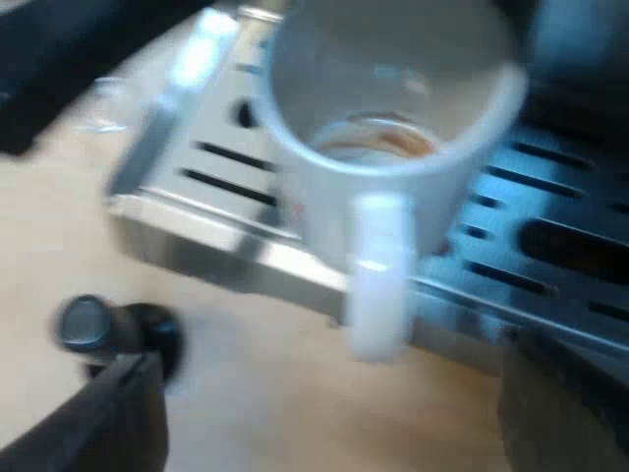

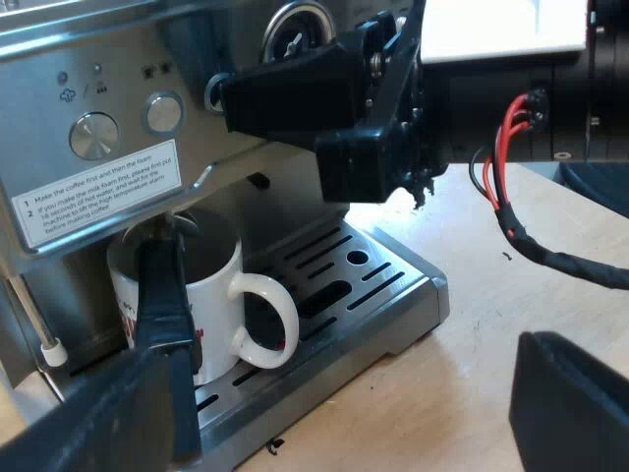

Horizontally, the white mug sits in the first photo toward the right.
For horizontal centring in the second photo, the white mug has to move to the right.
